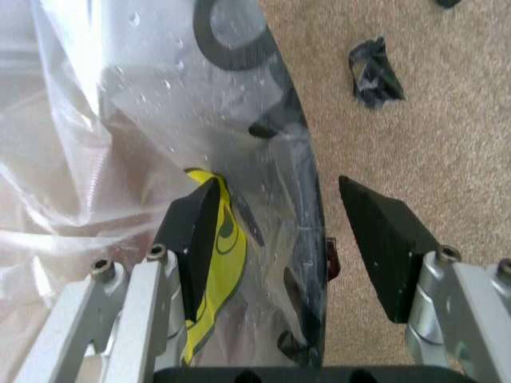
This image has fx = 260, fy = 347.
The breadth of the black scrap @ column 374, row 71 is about 4.5 centimeters.
